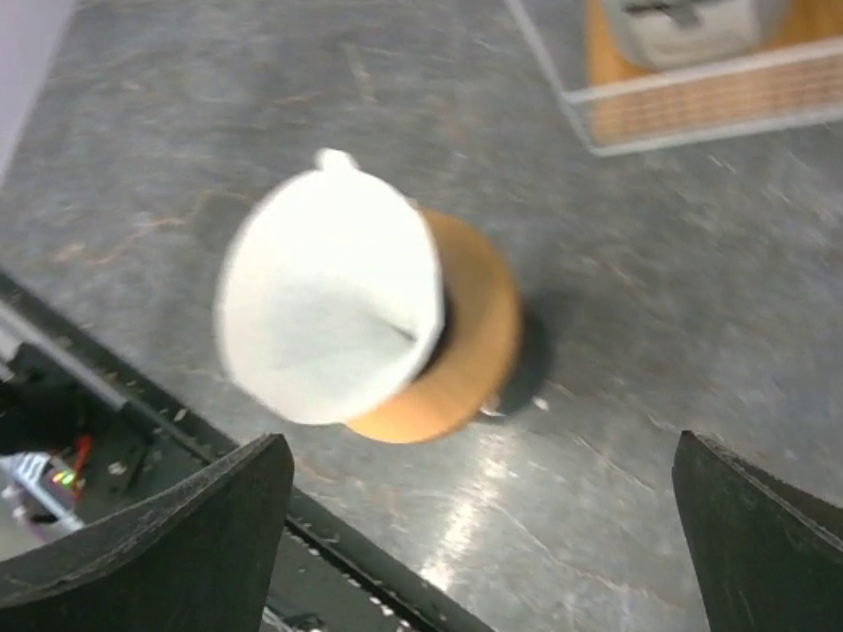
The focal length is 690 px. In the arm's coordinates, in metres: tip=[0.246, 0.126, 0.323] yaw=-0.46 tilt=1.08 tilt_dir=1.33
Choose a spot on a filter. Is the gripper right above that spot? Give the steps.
Filter: pixel (327, 296)
Where the gripper would land: (668, 466)
Error right in the image: about -0.135 m
Error up in the image: about 0.081 m
Image right, in the arm's axes = (cos(yaw), sin(yaw)) = (cos(-0.46), sin(-0.46)) = (0.896, -0.444)
Image up, in the arm's axes = (-sin(yaw), cos(yaw)) = (0.444, 0.896)
Move = error right * image right + error up * image up = -0.135 * (0.896, -0.444) + 0.081 * (0.444, 0.896) = (-0.085, 0.133) m
Goal = tip + move = (0.246, 0.126) + (-0.085, 0.133) = (0.161, 0.259) m
Length of the move = sqrt((-0.085)^2 + 0.133^2) = 0.158 m
Lined up (within 0.02 m)? 0.158 >= 0.02, so no
